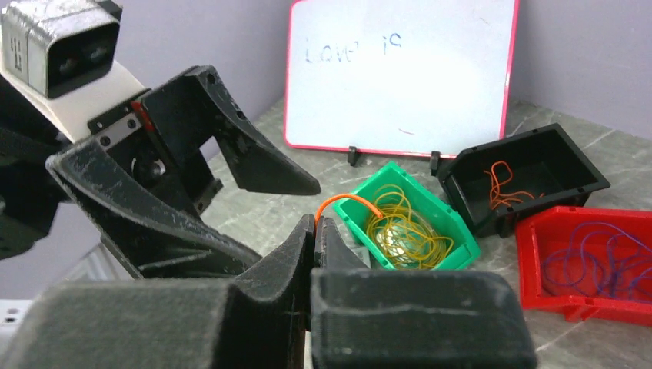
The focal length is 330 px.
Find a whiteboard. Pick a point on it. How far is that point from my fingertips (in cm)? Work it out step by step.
Where the fingertips would meet: pixel (319, 225), depth ≈ 14.9 cm
Whiteboard: pixel (399, 63), depth ≈ 57.9 cm
Ahead = object depth − fingertip depth = 57.9 − 14.9 = 43.0 cm
Right of the fingertips ≈ 12.3 cm
Down from the fingertips ≈ -22.7 cm
Straight-line distance = √(ahead² + right² + down²) = √(43.0² + 12.3² + (-22.7)²) = 50.2 cm
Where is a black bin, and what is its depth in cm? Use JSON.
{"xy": [555, 174], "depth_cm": 51.4}
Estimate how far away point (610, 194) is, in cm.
48.2
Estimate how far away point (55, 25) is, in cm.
15.0
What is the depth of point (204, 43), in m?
0.670
